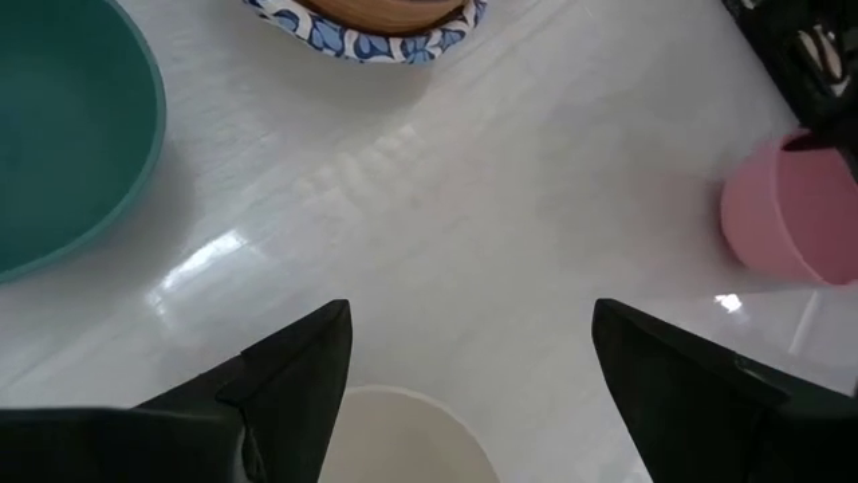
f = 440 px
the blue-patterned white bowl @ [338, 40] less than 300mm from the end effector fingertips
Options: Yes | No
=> Yes
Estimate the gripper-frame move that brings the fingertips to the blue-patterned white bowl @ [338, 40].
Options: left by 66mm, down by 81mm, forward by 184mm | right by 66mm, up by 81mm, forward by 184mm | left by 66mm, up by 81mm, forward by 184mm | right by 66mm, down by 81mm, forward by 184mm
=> left by 66mm, up by 81mm, forward by 184mm
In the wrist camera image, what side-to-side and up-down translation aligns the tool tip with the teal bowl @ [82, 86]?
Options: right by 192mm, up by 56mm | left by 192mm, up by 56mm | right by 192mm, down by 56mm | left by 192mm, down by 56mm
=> left by 192mm, up by 56mm
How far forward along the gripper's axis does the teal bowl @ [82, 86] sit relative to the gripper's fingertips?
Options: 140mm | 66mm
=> 140mm
